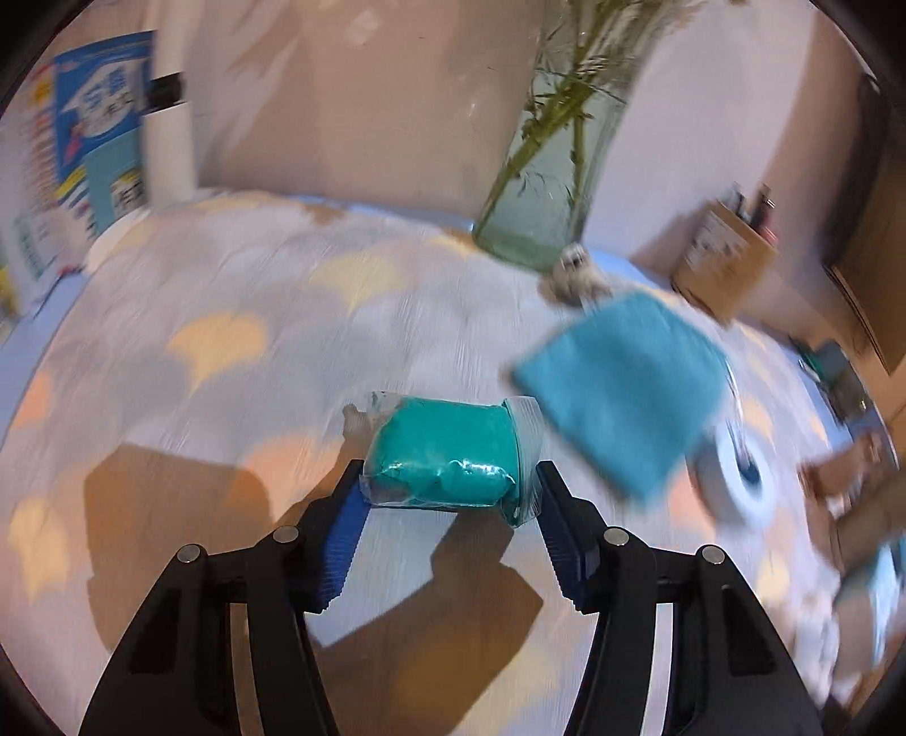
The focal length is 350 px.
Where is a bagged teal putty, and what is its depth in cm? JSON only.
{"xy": [435, 453], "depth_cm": 9.8}
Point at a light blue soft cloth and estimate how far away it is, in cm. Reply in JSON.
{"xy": [630, 384], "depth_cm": 15.9}
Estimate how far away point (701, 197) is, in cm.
27.2
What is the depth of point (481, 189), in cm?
28.9
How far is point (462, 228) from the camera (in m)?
0.28
